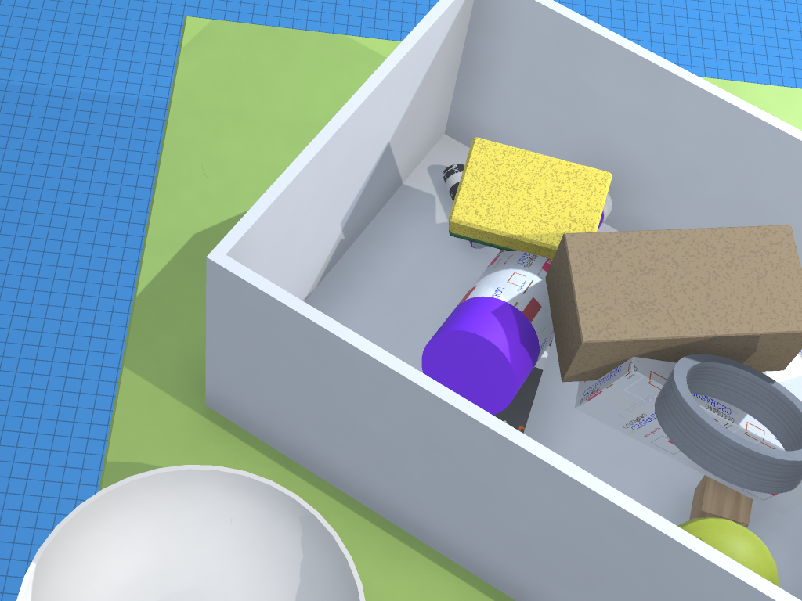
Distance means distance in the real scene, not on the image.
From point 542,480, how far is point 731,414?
147mm

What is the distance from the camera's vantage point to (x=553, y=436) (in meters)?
0.95

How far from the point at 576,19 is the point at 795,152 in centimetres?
16.4

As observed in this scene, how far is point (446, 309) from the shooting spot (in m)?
1.00

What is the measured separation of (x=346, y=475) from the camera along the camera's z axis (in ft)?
2.94

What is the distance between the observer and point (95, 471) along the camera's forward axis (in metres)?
1.60

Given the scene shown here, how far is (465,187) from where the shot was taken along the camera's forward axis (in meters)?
0.89

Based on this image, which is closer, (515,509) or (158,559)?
(515,509)

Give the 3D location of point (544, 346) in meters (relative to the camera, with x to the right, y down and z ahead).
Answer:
(0.087, 0.028, 0.870)

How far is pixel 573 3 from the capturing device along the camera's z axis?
209.3 cm

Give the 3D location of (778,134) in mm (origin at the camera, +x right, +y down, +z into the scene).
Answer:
(238, -105, 904)

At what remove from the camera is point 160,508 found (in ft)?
2.83

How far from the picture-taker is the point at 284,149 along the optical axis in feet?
3.48

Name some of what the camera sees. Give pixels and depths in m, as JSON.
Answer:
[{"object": "bottle", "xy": [496, 331], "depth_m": 0.831}, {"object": "box", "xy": [675, 297], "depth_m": 0.822}]

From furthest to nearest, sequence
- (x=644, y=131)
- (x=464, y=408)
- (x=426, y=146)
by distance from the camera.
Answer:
(x=426, y=146)
(x=644, y=131)
(x=464, y=408)

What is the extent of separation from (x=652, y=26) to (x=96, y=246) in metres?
0.87

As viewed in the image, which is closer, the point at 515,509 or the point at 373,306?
the point at 515,509

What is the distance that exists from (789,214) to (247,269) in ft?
1.24
